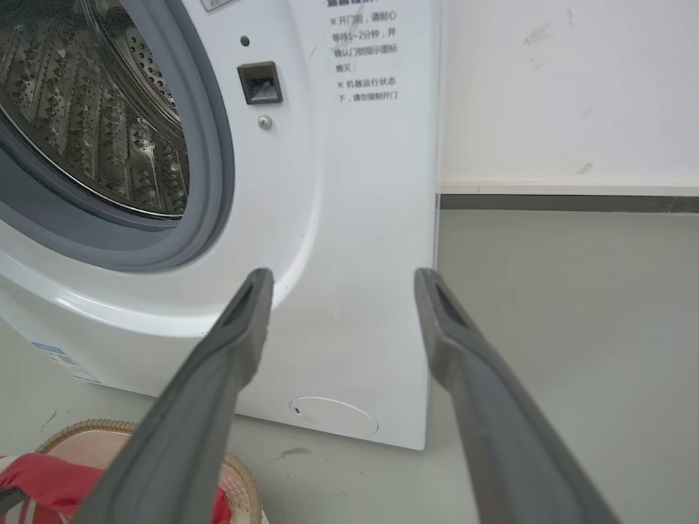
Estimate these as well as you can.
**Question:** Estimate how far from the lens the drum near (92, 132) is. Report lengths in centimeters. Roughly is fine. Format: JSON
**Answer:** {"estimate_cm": 54}

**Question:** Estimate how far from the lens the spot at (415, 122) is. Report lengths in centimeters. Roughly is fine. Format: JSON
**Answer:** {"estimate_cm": 18}

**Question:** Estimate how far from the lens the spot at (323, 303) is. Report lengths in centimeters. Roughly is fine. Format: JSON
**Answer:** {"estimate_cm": 30}

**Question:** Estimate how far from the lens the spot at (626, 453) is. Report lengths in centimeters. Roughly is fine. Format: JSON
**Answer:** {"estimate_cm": 46}

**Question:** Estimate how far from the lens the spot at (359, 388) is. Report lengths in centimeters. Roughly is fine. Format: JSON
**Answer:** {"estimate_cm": 39}

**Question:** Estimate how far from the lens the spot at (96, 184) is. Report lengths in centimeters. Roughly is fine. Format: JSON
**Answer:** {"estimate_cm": 44}

